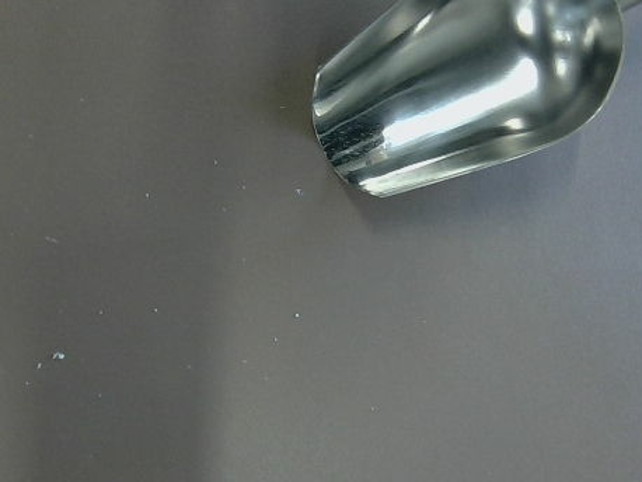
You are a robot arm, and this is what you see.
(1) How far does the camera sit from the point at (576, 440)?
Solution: 33.6 cm or so.
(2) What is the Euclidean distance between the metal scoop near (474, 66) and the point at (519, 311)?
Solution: The distance is about 12.7 cm.
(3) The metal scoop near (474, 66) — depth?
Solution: Its depth is about 30.9 cm.
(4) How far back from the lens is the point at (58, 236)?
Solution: The depth is 32.9 cm.
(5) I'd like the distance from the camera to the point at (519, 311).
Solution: About 33.5 cm from the camera.
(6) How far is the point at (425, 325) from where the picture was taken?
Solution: I'd estimate 33.4 cm.
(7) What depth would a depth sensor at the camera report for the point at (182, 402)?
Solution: 33.1 cm.
